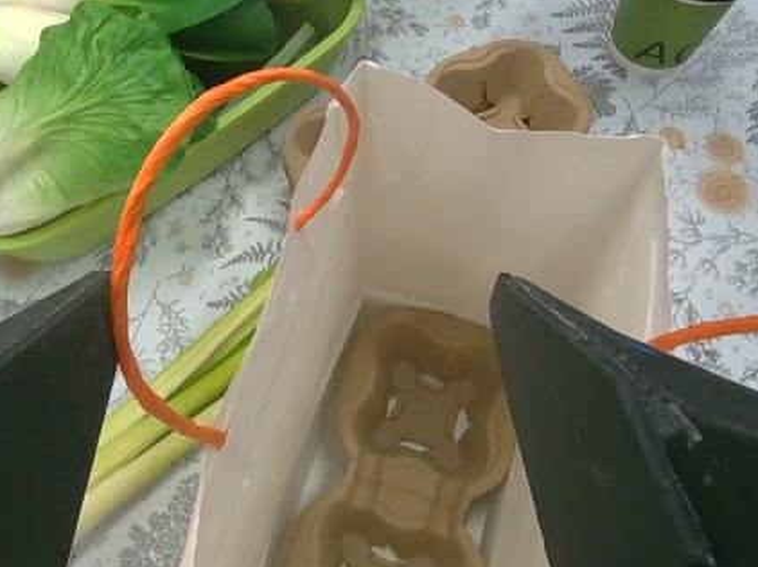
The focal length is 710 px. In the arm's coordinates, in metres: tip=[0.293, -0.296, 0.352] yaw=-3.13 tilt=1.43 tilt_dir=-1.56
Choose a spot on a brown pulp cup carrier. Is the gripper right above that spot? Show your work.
Brown pulp cup carrier: pixel (383, 548)
Spot straight below the gripper: (331, 511)
Error right in the picture ≈ 0.030 m
Error up in the picture ≈ -0.017 m
Picture right, in the arm's axes = (cos(yaw), sin(yaw)) = (cos(-3.13), sin(-3.13)) = (-1.000, -0.012)
Picture up, in the arm's axes = (-sin(yaw), cos(yaw)) = (0.012, -1.000)
Move = error right × picture right + error up × picture up = 0.030 × (-1.000, -0.012) + (-0.017) × (0.012, -1.000) = (-0.030, 0.017) m
Target = tip + move = (0.293, -0.296) + (-0.030, 0.017) = (0.263, -0.279) m
Distance to move = √((-0.030)² + 0.017²) = 0.034 m
Lined up (within 0.02 m)? 0.034 ≥ 0.02, so no
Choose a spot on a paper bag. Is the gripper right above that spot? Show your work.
Paper bag: pixel (449, 203)
Spot straight below the gripper: (331, 511)
Error right in the picture ≈ 0.054 m
Error up in the picture ≈ 0.095 m
Picture right, in the arm's axes = (cos(yaw), sin(yaw)) = (cos(-3.13), sin(-3.13)) = (-1.000, -0.012)
Picture up, in the arm's axes = (-sin(yaw), cos(yaw)) = (0.012, -1.000)
Move = error right × picture right + error up × picture up = 0.054 × (-1.000, -0.012) + 0.095 × (0.012, -1.000) = (-0.053, -0.096) m
Target = tip + move = (0.293, -0.296) + (-0.053, -0.096) = (0.240, -0.392) m
Distance to move = √((-0.053)² + (-0.096)²) = 0.110 m
Lined up (within 0.02 m)? 0.110 ≥ 0.02, so no
